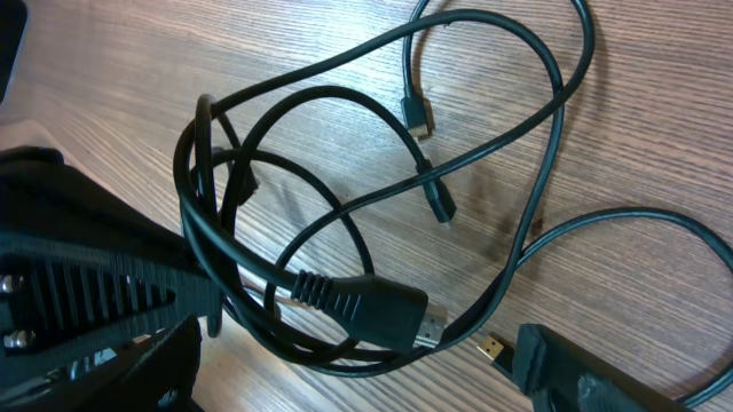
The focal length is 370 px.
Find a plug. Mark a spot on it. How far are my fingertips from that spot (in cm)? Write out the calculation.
Where the fingertips would meet: pixel (362, 341), depth ≈ 9.5 cm
Plug: pixel (378, 307), depth ≈ 11.9 cm
Ahead = object depth - fingertip depth = 11.9 - 9.5 = 2.4 cm
Right of the fingertips ≈ 0.5 cm
Down from the fingertips ≈ -0.2 cm
Total distance = √(ahead² + right² + down²) = √(2.4² + 0.5² + (-0.2)²) = 2.5 cm
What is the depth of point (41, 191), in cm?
12.5
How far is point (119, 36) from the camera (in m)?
0.427
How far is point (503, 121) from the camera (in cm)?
22.5
